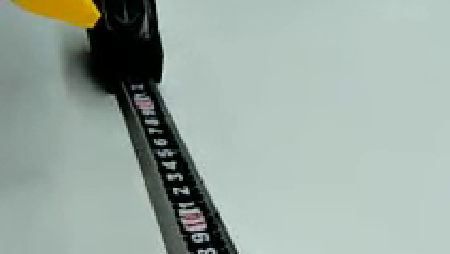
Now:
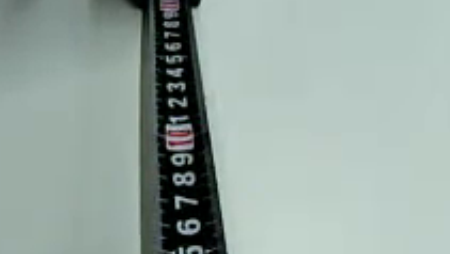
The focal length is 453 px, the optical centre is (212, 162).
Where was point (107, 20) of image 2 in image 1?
[87, 111]
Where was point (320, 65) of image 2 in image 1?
[275, 108]
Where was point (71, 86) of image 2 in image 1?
[73, 171]
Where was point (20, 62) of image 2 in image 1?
[19, 160]
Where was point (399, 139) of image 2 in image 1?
[356, 153]
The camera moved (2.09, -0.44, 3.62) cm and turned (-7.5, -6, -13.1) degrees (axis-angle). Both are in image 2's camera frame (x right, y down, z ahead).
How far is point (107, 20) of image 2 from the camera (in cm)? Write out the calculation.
Match in image 1: (87, 111)
Lens distortion: too large to triangulate
Estimated depth ≈ 24.2 cm
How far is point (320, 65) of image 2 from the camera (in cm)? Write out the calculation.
Match in image 1: (275, 108)
Lens distortion: too large to triangulate
Estimated depth ≈ 22.7 cm
